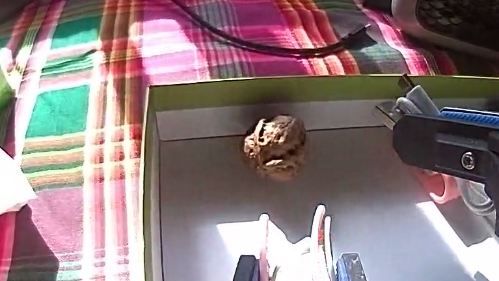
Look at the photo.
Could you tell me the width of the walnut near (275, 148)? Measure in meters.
0.026
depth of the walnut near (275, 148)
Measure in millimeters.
161
